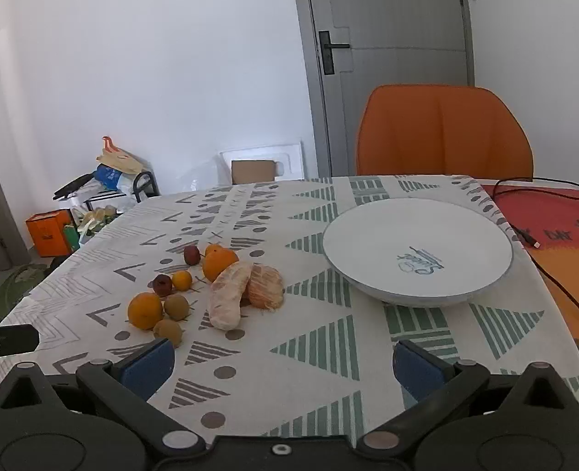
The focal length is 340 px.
What's the straight distance from point x=268, y=89 over to the white plate seen at x=419, y=249 in m?
That's roughly 1.54m.
Need depth of point x=459, y=343 from the camera. [m]
0.25m from the camera.
Seen from the camera, which is farther off, point x=192, y=54 or the white plate seen at x=419, y=249?
The more distant is point x=192, y=54.
Which of point x=20, y=257 or point x=218, y=68 is the shorter distance from the camera?
Should be point x=218, y=68.
